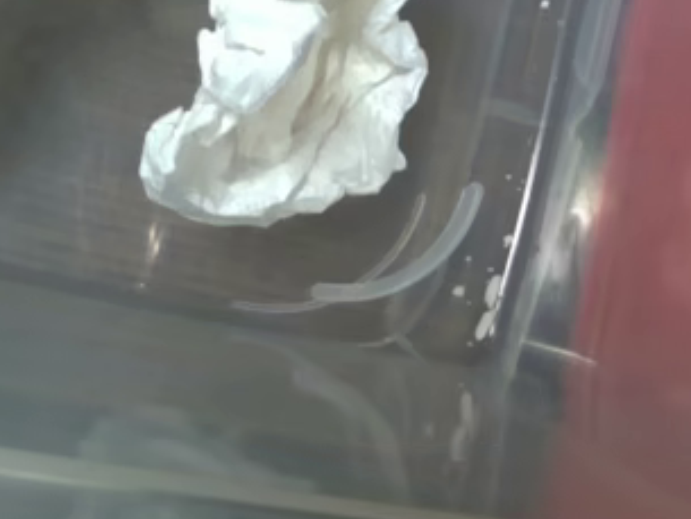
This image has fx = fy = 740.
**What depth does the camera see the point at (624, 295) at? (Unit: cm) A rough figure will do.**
~15 cm

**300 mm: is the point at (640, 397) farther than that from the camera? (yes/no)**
No

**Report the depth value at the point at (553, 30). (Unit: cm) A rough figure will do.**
~15 cm

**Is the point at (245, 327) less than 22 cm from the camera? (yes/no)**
Yes

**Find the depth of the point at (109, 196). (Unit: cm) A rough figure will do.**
~13 cm

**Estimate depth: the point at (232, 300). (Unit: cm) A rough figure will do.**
~13 cm

